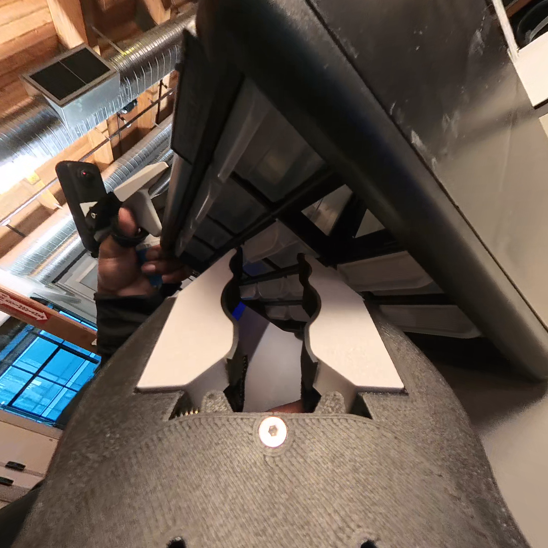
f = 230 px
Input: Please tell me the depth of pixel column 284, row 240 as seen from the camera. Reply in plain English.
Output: It's roughly 144 mm from the lens.
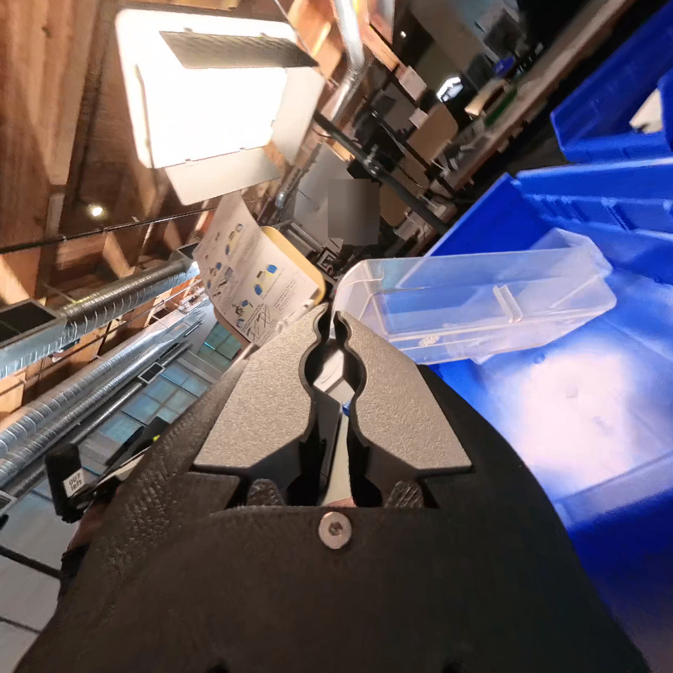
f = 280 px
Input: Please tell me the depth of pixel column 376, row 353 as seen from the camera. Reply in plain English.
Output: It's roughly 101 mm from the lens.
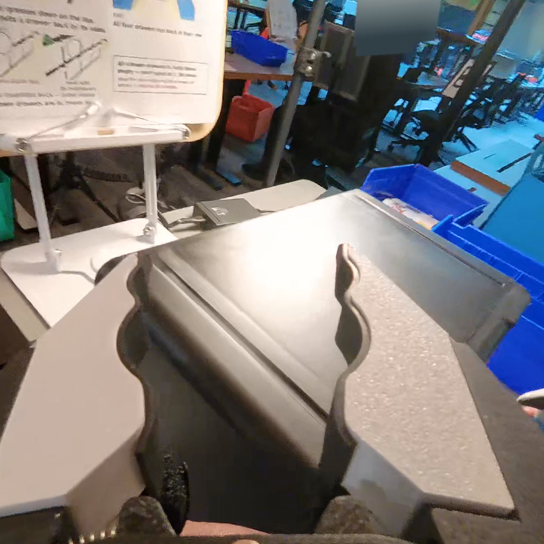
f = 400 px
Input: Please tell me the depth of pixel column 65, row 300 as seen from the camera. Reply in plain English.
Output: It's roughly 431 mm from the lens.
